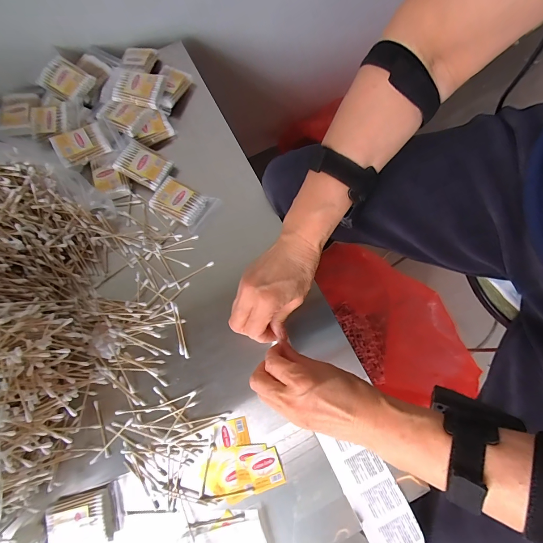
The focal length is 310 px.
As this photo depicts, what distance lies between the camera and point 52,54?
0.53m

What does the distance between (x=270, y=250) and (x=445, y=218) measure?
235mm

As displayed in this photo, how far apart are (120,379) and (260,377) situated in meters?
0.22

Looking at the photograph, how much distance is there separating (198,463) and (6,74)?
69.9cm

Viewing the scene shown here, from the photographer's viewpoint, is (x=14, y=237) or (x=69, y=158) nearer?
(x=14, y=237)

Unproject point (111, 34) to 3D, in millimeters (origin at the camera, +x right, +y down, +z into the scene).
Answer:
(-275, -407, 538)

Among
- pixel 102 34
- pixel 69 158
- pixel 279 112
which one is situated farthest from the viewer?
pixel 279 112

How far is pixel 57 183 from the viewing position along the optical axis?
444 mm

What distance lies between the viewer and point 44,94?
20.86 inches

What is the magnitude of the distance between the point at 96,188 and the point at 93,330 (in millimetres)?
207

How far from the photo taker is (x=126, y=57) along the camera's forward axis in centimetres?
52.8

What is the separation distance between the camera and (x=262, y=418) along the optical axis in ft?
1.34

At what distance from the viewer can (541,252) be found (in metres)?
0.33

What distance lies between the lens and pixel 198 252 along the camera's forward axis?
459 mm

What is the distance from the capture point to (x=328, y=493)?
0.38 m

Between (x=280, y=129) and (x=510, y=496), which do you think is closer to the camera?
(x=510, y=496)

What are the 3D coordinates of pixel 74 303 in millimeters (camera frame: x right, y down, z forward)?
(-276, 44, 440)

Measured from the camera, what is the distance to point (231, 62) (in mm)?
705

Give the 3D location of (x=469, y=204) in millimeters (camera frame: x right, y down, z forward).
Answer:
(240, -81, 379)

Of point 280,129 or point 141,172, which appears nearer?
point 141,172

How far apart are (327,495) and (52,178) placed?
22.04 inches

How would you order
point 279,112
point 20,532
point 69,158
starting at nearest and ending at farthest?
1. point 20,532
2. point 69,158
3. point 279,112

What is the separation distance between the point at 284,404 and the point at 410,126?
0.904ft
